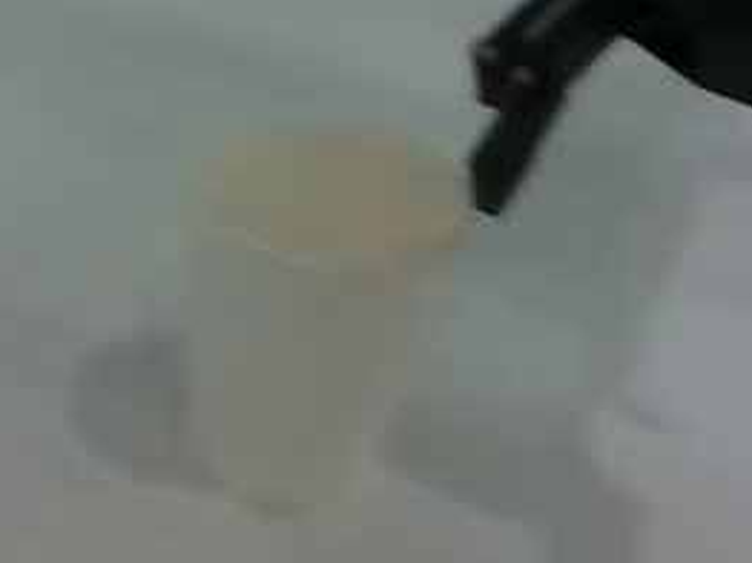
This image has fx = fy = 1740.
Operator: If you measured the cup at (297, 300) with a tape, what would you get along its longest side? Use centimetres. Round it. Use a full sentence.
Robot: In real life, the cup at (297, 300) is about 10 cm long.
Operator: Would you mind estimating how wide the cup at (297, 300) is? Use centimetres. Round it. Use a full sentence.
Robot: A gripper closing on the cup at (297, 300) needs an opening of about 6 cm.
